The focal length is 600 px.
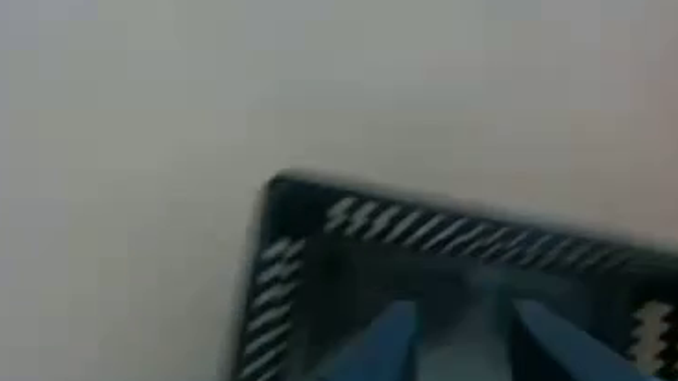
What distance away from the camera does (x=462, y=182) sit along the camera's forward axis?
22.2cm

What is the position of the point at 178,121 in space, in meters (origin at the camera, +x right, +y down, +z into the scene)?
(-0.055, -0.024, 0.221)

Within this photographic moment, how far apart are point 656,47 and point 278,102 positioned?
0.487 feet

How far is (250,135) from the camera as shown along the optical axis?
22.1 cm

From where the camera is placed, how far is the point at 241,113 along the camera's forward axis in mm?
221

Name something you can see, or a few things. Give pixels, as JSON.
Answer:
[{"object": "black basket", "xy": [460, 235]}]

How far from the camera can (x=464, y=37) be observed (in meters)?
0.23

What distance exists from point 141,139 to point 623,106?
0.586ft

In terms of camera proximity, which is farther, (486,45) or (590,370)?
(486,45)

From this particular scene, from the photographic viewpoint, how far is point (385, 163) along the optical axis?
0.726ft

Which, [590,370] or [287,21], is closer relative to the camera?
[590,370]

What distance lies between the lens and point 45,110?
22.0 centimetres

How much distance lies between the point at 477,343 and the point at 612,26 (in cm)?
13.4

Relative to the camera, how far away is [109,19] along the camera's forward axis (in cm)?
22.2

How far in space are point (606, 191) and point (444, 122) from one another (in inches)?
2.72

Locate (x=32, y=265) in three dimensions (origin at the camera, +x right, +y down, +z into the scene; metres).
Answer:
(-0.103, 0.026, 0.217)

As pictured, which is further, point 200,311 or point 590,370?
point 200,311

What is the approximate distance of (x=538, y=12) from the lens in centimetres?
22.6
